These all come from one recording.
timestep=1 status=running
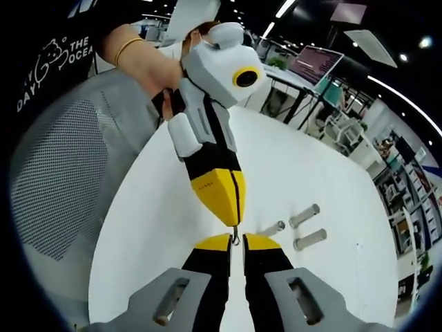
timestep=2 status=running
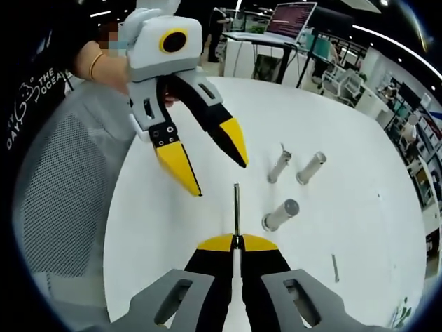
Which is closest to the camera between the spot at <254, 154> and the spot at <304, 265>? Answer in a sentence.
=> The spot at <304, 265> is nearer the lens.
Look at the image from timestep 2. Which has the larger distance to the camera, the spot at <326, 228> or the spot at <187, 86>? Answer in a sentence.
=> My answer is the spot at <326, 228>.
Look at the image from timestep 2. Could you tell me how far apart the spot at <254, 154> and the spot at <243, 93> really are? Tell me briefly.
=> Straight line: 23.8 cm.
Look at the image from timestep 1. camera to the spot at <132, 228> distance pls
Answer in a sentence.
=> It's about 16.0 cm away.
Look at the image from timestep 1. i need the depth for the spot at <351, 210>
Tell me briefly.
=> Maybe 34.6 cm.
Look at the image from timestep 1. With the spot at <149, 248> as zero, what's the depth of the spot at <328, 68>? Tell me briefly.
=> 23.7 cm behind.
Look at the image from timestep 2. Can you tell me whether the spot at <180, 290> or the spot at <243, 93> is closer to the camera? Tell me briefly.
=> The spot at <180, 290>, by the look of it.
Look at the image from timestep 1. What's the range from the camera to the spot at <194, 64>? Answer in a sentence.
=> That's 10.0 cm.
